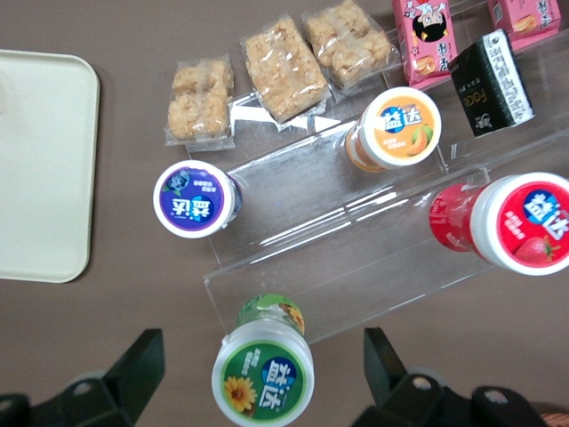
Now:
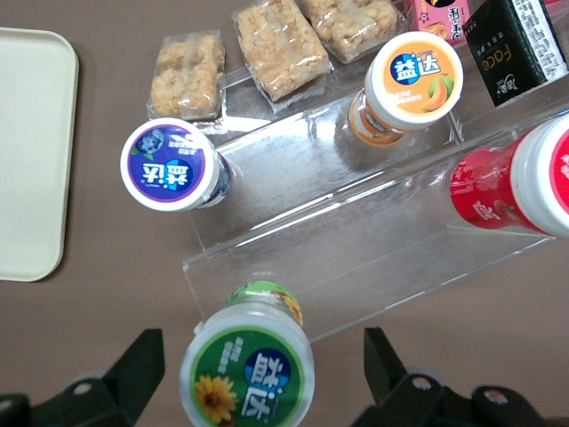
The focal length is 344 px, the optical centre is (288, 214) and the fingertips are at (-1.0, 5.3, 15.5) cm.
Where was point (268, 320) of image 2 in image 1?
[279, 335]
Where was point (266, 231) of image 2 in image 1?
[274, 251]
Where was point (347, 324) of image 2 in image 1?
[342, 328]
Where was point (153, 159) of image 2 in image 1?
[181, 195]
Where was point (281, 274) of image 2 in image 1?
[286, 286]
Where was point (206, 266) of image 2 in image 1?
[224, 280]
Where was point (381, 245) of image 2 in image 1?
[371, 264]
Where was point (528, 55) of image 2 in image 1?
[500, 101]
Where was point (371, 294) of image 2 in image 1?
[362, 304]
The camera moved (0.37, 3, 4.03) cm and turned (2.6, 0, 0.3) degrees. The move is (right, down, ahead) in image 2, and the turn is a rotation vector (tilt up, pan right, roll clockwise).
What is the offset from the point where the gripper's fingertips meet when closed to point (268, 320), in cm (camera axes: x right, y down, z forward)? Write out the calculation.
Same point in image 1: (279, 335)
Lens distortion: small
Without the rotation = (279, 335) rotated by (-2.6, 0, -0.3) degrees = (280, 353)
Shift in y = 353 - 320 = 33 px
Pixels from centre = 353 - 214 = 139 px
Depth = (focal length × move down - pixels from centre × move ahead) / shift = (344 × 3 - 139 × 4.03) / 33 = (1032 - 560.17) / 33 = 471.83 / 33 = 14.3 cm
Right of the camera = (x - centre x) × depth / focal length = (268 - 288) × 14.3 / 344 = -0.8 cm
Down from the camera = (y - centre y) × depth / focal length = (320 - 214) × 14.3 / 344 = 4.4 cm
From the fingertips = (right, down, depth) - fingertips = (-0.8, 4.4, 14.3) - (-1.0, 5.3, 15.5) = (0.2, -0.9, -1.2) cm
If I closed now, would that point be between the fingertips? maybe
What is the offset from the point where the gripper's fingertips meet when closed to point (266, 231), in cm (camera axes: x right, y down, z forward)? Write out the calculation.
Same point in image 1: (274, 251)
Lens distortion: small
Without the rotation = (274, 251) rotated by (-2.6, 0, -0.3) degrees = (274, 267)
Shift in y = 267 - 231 = 36 px
Pixels from centre = 267 - 214 = 53 px
Depth = (focal length × move down - pixels from centre × move ahead) / shift = (344 × 3 - 53 × 4.03) / 36 = (1032 - 213.59) / 36 = 818.41 / 36 = 22.7 cm
Right of the camera = (x - centre x) × depth / focal length = (266 - 288) × 22.7 / 344 = -1.5 cm
Down from the camera = (y - centre y) × depth / focal length = (231 - 214) × 22.7 / 344 = 1.1 cm
From the fingertips = (right, down, depth) - fingertips = (-1.5, 1.1, 22.7) - (-1.0, 5.3, 15.5) = (-0.5, -4.2, 7.2) cm
If I closed now, would that point be between the fingertips? no
